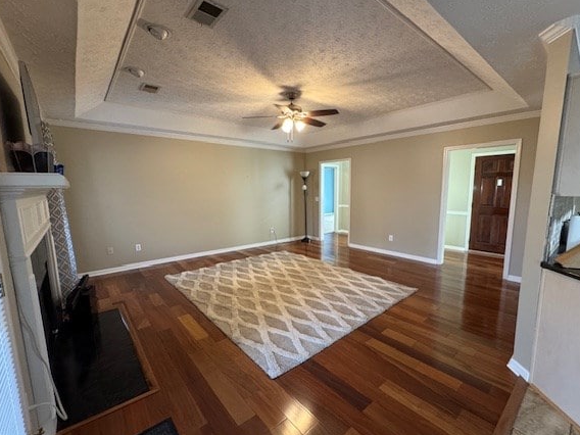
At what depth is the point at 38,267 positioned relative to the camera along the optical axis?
6.37 ft

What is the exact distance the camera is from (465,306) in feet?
9.23

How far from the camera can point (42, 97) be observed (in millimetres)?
2940

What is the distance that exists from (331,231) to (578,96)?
20.2 ft

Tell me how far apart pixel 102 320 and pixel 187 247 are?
7.52ft

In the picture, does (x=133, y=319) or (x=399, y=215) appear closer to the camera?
(x=133, y=319)

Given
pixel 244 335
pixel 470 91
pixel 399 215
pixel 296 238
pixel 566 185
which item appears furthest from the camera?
pixel 296 238

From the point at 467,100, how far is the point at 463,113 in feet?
0.62

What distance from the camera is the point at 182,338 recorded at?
2.38m

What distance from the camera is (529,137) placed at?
3392mm

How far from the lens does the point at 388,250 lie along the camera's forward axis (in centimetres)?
513

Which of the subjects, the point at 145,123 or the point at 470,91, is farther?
the point at 145,123

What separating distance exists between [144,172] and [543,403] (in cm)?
530

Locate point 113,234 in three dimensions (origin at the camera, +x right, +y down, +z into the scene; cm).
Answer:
(-277, 28, 423)

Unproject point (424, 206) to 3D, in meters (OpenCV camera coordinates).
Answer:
(2.39, -0.18, 4.50)

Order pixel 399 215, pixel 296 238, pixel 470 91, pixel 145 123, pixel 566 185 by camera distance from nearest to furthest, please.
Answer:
1. pixel 566 185
2. pixel 470 91
3. pixel 145 123
4. pixel 399 215
5. pixel 296 238

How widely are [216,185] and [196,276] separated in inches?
77.5

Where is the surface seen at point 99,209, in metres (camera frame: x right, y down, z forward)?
(-2.89, -0.11, 4.10)

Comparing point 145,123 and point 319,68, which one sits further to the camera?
point 145,123

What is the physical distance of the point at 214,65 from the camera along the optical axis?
8.53 feet

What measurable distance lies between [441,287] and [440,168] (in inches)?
79.3

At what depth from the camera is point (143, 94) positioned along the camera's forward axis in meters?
3.45

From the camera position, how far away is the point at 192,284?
3.63 m
